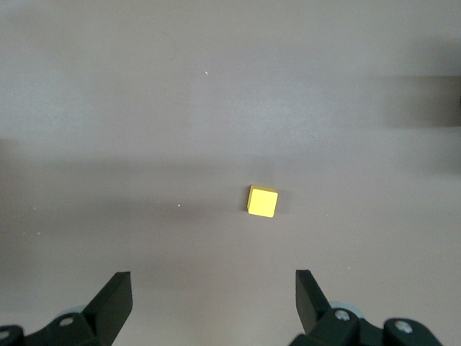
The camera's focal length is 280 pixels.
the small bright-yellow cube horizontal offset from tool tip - Right by 0.074 m.
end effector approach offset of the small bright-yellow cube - 0.372 m.
